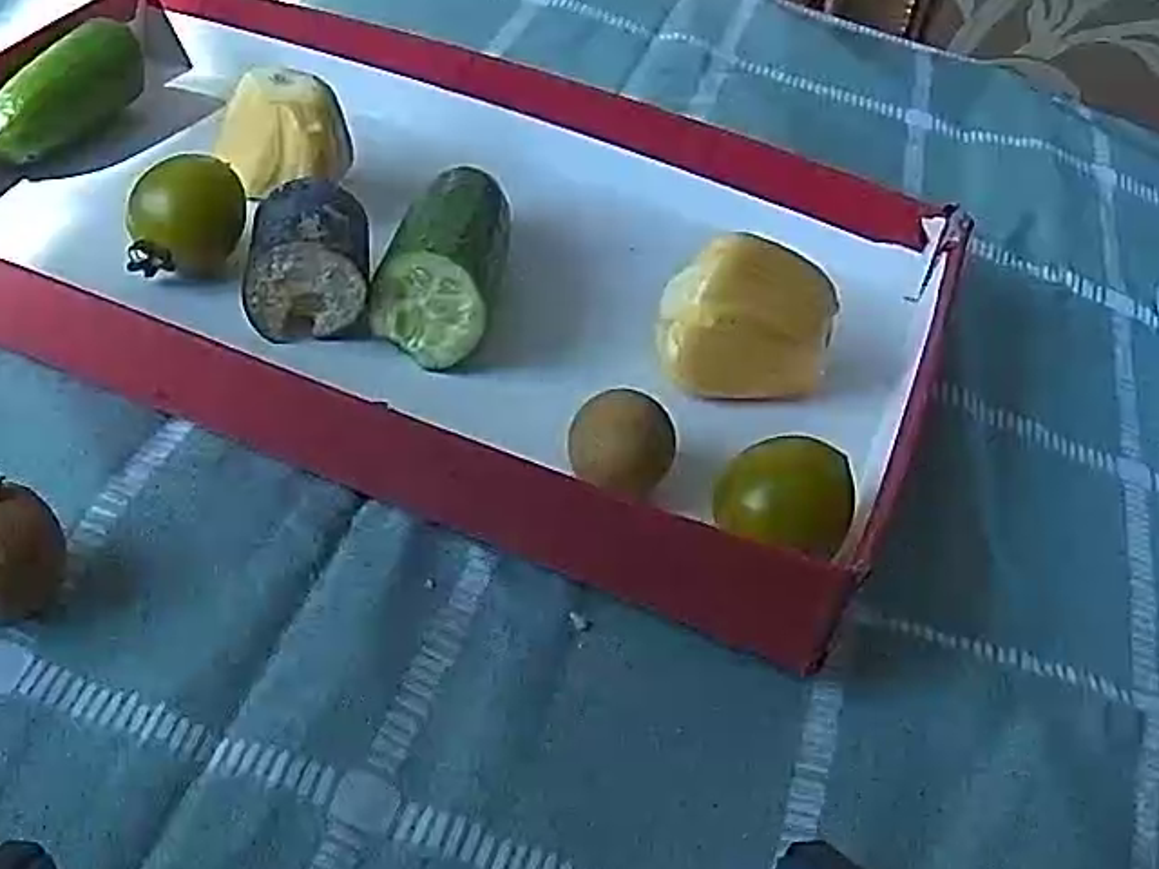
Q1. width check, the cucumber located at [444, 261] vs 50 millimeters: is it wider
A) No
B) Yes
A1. A

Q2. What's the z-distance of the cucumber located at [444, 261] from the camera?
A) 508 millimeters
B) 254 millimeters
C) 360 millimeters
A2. C

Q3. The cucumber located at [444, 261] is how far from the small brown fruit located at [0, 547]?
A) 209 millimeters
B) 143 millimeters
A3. B

